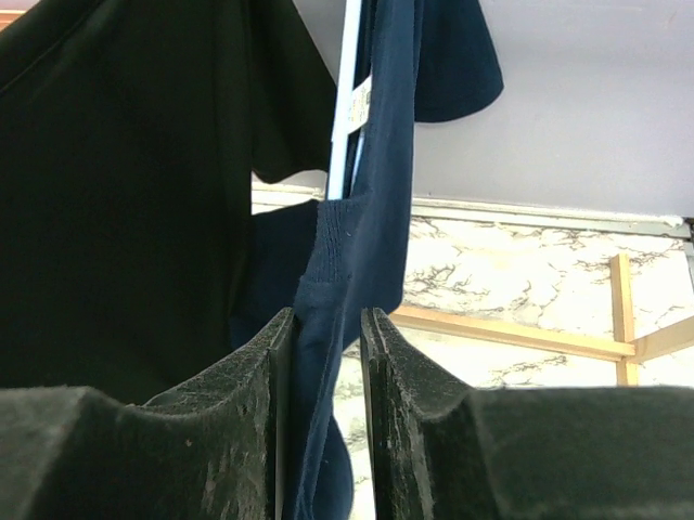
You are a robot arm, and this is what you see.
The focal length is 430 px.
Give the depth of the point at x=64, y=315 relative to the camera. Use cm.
The z-distance from the camera to the point at x=64, y=315 is 26.6cm.

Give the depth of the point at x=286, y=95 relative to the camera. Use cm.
The z-distance from the camera to the point at x=286, y=95 is 39.9cm.

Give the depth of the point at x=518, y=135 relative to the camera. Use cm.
The z-distance from the camera to the point at x=518, y=135 is 50.8cm.

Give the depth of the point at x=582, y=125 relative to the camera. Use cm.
The z-distance from the camera to the point at x=582, y=125 is 48.0cm.

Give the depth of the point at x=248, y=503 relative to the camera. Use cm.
The z-distance from the camera to the point at x=248, y=503 is 7.4cm.

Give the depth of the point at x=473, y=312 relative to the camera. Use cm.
The z-distance from the camera to the point at x=473, y=312 is 56.4cm.

